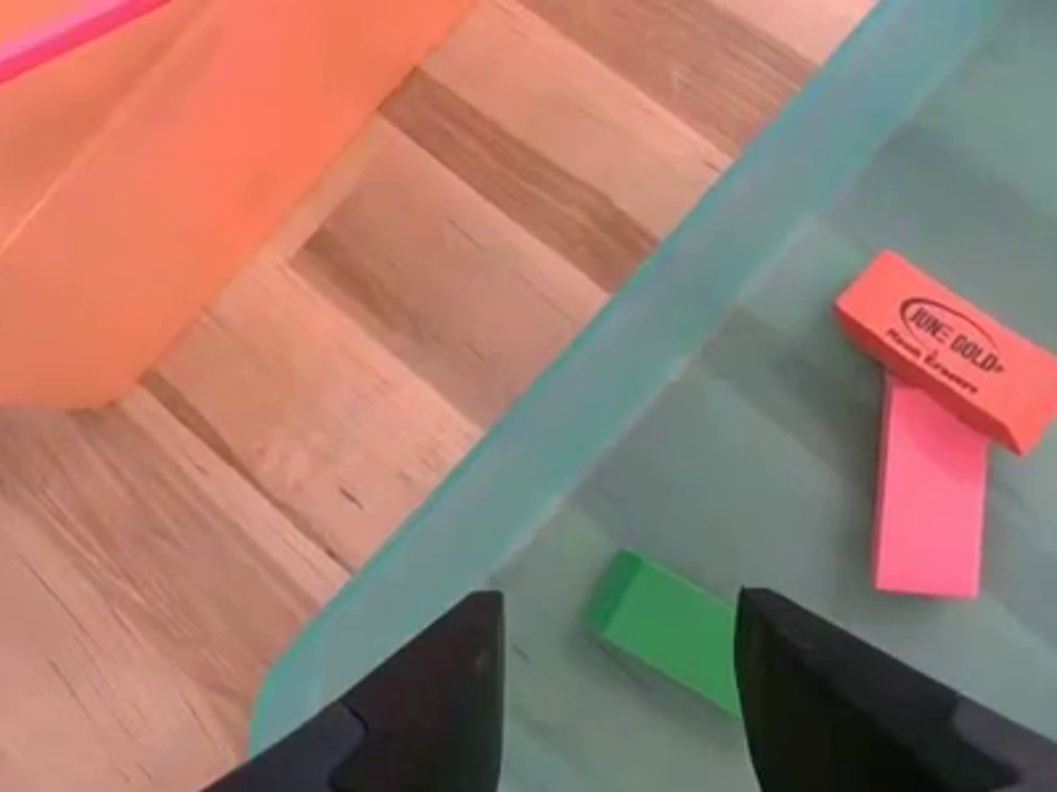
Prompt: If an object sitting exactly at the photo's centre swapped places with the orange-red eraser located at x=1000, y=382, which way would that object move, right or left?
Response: right

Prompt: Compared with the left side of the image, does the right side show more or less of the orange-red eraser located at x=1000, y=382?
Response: more

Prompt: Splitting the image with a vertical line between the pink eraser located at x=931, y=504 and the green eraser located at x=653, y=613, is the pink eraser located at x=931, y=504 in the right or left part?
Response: right

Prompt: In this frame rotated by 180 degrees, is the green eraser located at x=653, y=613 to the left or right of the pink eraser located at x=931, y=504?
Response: right

